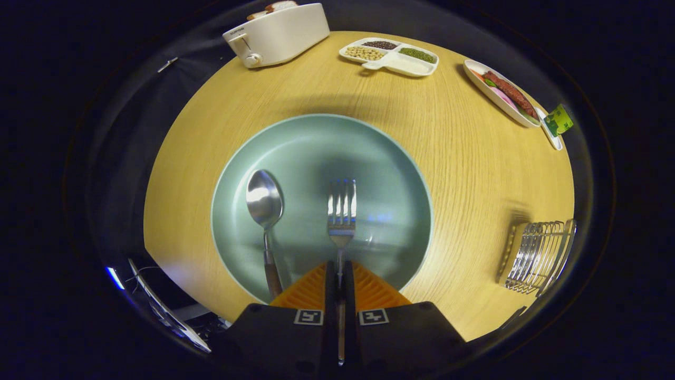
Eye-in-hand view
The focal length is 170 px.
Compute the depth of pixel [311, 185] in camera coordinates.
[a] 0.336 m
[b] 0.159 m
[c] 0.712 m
b
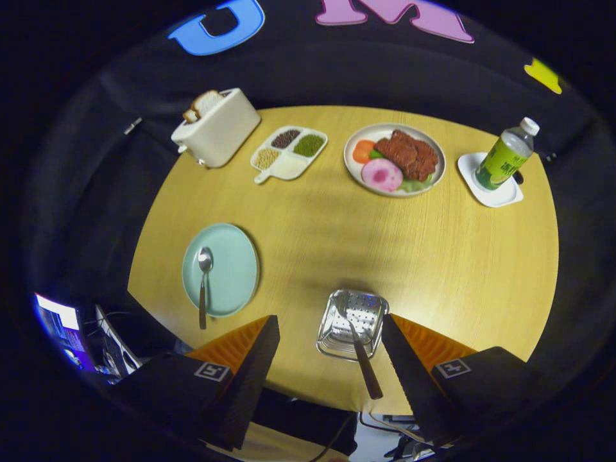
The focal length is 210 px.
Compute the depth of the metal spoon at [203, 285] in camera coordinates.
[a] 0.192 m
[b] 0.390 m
b
